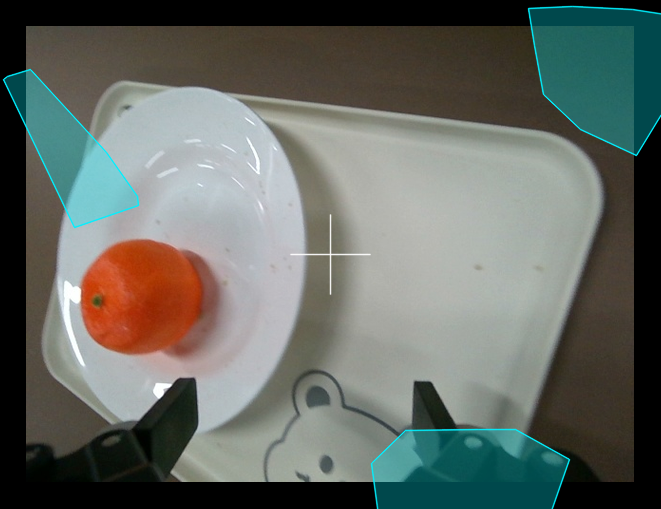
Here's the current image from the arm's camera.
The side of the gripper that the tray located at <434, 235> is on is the right.
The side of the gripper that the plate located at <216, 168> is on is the left.
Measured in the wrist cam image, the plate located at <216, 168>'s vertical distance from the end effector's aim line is 107 mm up.
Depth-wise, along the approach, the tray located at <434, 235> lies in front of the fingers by 39 mm.
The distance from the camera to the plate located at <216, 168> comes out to 243 mm.
